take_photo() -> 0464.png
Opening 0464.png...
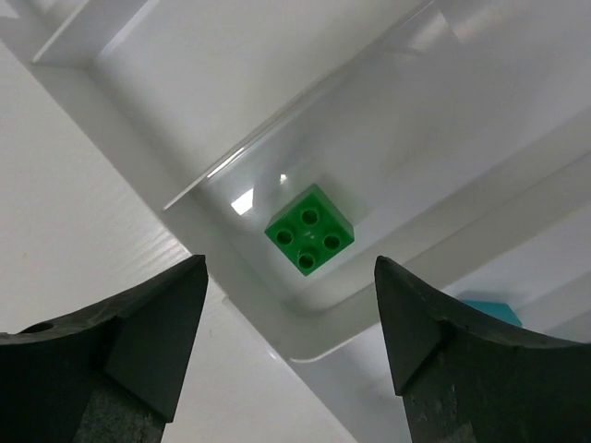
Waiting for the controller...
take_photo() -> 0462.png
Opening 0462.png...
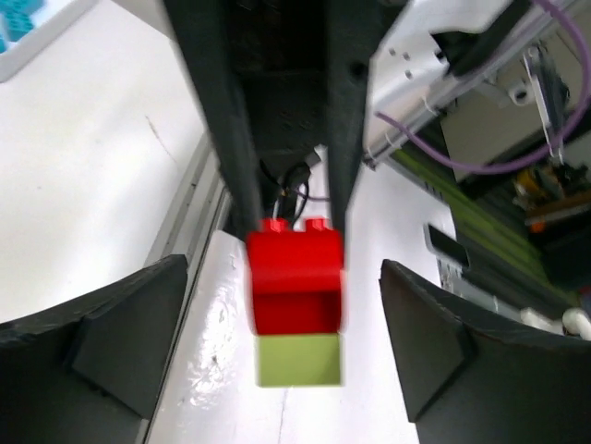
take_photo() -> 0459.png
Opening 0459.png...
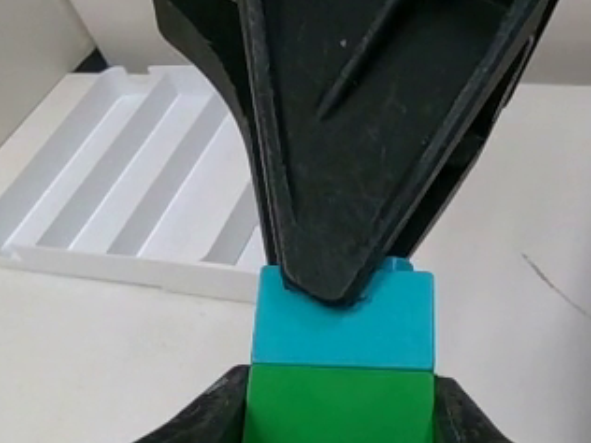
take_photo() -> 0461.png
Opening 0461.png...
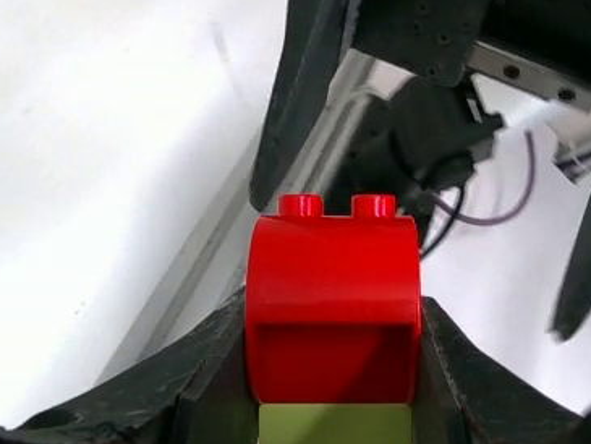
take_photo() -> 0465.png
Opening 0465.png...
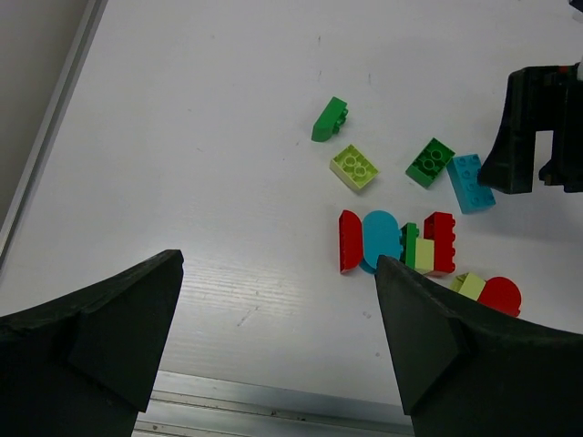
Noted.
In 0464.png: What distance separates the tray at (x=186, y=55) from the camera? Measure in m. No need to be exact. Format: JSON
{"value_m": 0.17}
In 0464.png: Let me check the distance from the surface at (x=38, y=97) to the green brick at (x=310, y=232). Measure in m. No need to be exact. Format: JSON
{"value_m": 0.16}
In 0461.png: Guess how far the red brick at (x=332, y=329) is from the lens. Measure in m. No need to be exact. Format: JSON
{"value_m": 0.12}
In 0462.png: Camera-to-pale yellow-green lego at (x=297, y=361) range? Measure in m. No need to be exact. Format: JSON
{"value_m": 0.13}
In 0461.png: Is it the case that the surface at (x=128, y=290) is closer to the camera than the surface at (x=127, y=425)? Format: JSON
{"value": false}
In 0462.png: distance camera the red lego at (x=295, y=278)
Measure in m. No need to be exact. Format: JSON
{"value_m": 0.12}
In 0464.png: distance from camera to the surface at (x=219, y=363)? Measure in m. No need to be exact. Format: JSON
{"value_m": 0.23}
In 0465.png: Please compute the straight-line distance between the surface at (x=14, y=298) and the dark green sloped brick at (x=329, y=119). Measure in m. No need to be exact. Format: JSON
{"value_m": 0.39}
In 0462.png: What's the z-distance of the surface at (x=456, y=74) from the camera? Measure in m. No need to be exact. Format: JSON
{"value_m": 0.45}
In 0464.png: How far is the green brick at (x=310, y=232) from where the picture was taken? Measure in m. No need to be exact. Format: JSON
{"value_m": 0.17}
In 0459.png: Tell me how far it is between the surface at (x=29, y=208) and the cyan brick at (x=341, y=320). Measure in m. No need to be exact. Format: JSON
{"value_m": 0.70}
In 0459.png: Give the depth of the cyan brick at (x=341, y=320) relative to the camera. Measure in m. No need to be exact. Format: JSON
{"value_m": 0.13}
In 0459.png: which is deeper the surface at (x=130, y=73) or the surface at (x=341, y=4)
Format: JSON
{"value": "surface at (x=130, y=73)"}
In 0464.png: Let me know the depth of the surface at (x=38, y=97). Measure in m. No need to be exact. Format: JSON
{"value_m": 0.19}
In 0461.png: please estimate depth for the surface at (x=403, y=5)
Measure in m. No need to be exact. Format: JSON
{"value_m": 0.20}
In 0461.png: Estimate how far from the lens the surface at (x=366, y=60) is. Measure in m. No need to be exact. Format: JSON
{"value_m": 0.68}
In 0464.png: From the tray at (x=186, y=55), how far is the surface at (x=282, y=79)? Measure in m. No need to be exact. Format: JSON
{"value_m": 0.05}
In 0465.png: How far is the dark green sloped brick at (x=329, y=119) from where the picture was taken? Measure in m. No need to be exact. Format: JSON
{"value_m": 0.40}
